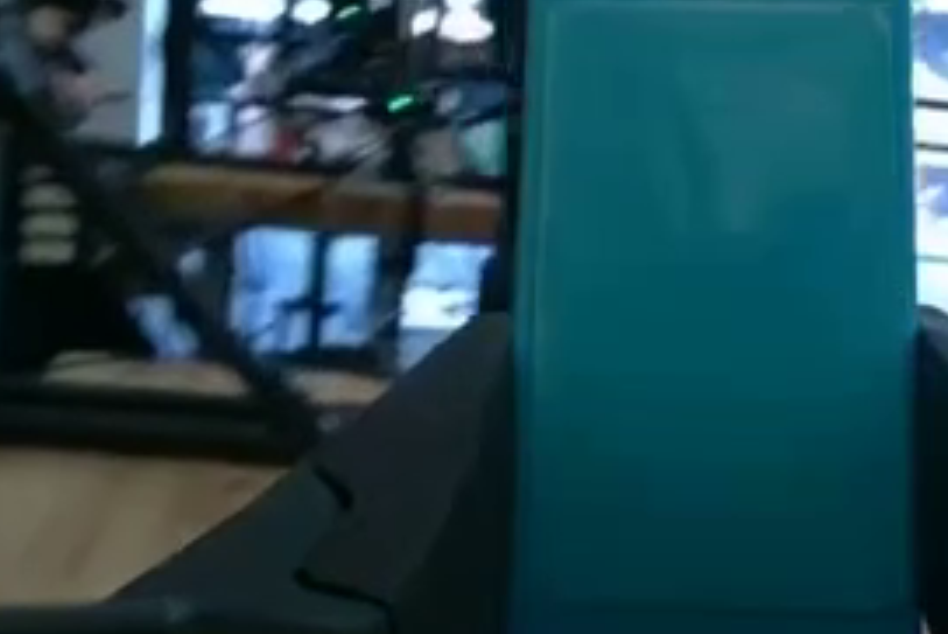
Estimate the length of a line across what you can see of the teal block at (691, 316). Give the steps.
Physical size ≈ 3.4 cm
Opposite edges: (518, 313), (913, 321)
Size in the image = √((913 - 518)² + (321 - 313)²) = 395 px
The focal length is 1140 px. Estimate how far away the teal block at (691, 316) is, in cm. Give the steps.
Distance from the camera = focal length × physical size / size in the image = 1140 × 3.4 / 395 = 9.8 cm
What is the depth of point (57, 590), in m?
0.55
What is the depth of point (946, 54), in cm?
436.4
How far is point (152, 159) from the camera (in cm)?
178.1
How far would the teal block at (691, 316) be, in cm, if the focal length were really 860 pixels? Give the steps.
Distance from the camera = focal length × physical size / size in the image = 860 × 3.4 / 395 = 7.4 cm
